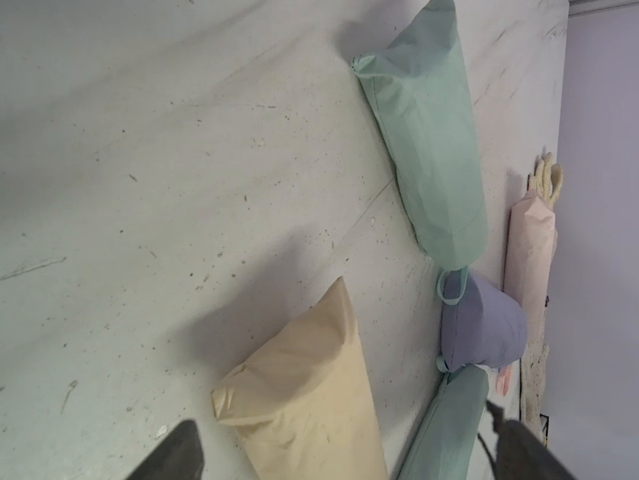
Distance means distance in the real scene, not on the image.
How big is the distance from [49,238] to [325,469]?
0.477 ft

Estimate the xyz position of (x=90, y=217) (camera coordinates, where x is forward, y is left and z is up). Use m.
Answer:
(0.145, 0.078, 0.008)

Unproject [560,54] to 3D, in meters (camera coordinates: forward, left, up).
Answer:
(0.586, -0.384, 0.276)

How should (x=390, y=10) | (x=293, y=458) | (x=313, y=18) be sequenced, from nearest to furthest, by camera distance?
(x=293, y=458) → (x=313, y=18) → (x=390, y=10)

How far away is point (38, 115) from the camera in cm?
13.1

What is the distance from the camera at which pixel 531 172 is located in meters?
0.526

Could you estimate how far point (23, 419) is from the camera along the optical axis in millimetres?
140

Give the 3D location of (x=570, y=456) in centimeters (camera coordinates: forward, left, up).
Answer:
(74.6, -48.4, -38.7)

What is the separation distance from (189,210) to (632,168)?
0.734 m

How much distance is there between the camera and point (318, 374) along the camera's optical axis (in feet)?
0.590

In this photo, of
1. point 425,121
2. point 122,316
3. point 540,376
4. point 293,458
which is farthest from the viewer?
point 540,376

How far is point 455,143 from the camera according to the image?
9.82 inches

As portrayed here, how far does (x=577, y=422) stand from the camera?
0.727 m

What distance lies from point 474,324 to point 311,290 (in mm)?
182

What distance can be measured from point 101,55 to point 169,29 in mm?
28

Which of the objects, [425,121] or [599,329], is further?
[599,329]

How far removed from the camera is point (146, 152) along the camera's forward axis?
0.510ft

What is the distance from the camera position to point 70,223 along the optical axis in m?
0.141

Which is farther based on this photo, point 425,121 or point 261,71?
point 425,121

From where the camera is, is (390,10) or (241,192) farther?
(390,10)

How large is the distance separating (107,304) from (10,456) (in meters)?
0.049

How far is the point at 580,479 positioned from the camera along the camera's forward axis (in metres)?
0.740

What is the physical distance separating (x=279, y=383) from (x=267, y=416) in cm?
1.3
